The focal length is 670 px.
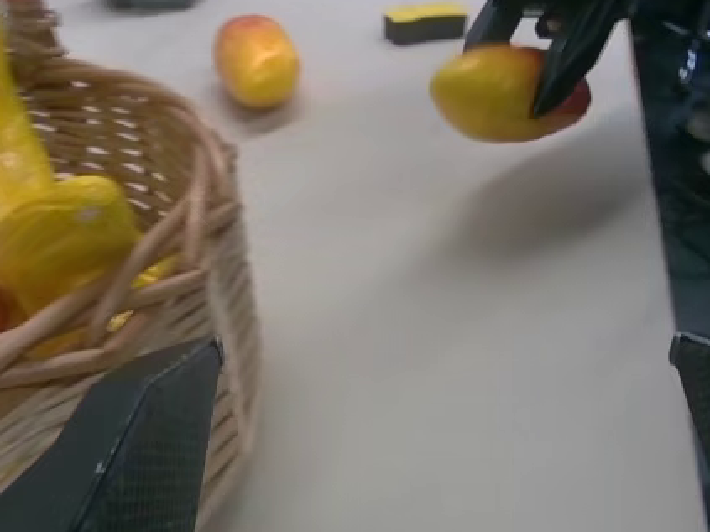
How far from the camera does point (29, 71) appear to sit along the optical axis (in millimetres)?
257

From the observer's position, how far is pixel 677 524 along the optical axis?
0.694 ft

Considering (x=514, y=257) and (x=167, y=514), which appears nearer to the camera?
(x=167, y=514)

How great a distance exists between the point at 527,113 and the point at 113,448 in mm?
312

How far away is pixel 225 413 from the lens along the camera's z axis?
0.617 feet

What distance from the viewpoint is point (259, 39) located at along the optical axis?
1.534ft

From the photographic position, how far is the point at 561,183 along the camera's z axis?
38.7 cm

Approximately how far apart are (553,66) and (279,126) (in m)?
0.196

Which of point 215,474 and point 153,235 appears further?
point 215,474

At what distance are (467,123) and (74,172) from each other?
0.189m

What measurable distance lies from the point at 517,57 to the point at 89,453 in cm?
31.4

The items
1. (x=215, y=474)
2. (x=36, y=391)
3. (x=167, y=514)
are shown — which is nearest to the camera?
(x=167, y=514)

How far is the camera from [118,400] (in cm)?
7.4

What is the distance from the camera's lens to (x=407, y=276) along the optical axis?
0.318m

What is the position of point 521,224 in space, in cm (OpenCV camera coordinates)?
(8.9, -2.2, 35.4)

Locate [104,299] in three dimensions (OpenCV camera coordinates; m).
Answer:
(-0.051, 0.007, 0.135)

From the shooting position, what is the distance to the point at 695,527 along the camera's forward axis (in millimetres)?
210

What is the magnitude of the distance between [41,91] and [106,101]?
27 mm

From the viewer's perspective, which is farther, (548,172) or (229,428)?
(548,172)

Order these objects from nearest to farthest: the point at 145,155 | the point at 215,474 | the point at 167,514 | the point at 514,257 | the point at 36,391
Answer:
the point at 167,514
the point at 36,391
the point at 215,474
the point at 145,155
the point at 514,257

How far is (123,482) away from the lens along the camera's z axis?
0.215 feet

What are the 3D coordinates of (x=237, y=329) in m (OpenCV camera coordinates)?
(-0.033, 0.018, 0.190)

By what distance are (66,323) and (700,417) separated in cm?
11.3
